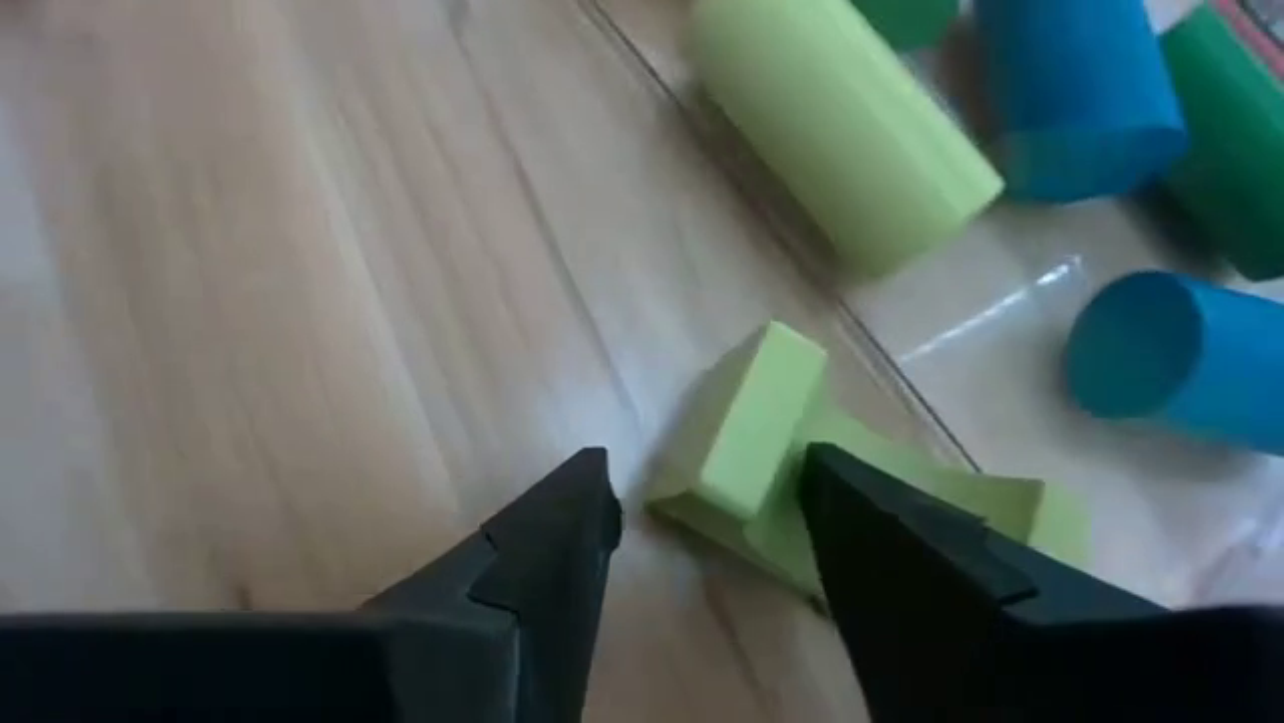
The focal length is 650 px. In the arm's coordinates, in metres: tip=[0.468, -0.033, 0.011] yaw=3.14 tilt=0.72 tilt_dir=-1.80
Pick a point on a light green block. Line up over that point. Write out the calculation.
Light green block: at (747, 426)
Spot straight below the gripper: (717, 475)
Error right in the image ≈ 0.000 m
Error up in the image ≈ 0.004 m
Image right, in the arm's axes = (cos(yaw), sin(yaw)) = (cos(3.14), sin(3.14)) = (-1.000, 0.002)
Image up, in the arm's axes = (-sin(yaw), cos(yaw)) = (-0.002, -1.000)
Move = error right · image right + error up · image up = 0.000 · (-1.000, 0.002) + 0.004 · (-0.002, -1.000) = (0.000, -0.004) m
Target = tip + move = (0.468, -0.033) + (0.000, -0.004) = (0.468, -0.037) m
Length of the move = √(0.000² + (-0.004)²) = 0.004 m
Lined up before the move (within 0.02 m)? 0.004 < 0.02, so yes
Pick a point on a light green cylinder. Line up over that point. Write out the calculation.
Light green cylinder: at (843, 133)
Spot straight below the gripper: (717, 475)
Error right in the image ≈ 0.019 m
Error up in the image ≈ 0.057 m
Image right, in the arm's axes = (cos(yaw), sin(yaw)) = (cos(3.14), sin(3.14)) = (-1.000, 0.002)
Image up, in the arm's axes = (-sin(yaw), cos(yaw)) = (-0.002, -1.000)
Move = error right · image right + error up · image up = 0.019 · (-1.000, 0.002) + 0.057 · (-0.002, -1.000) = (-0.019, -0.057) m
Target = tip + move = (0.468, -0.033) + (-0.019, -0.057) = (0.449, -0.090) m
Length of the move = √((-0.019)² + (-0.057)²) = 0.060 m
Lined up before the move (within 0.02 m)? 0.060 ≥ 0.02, so no
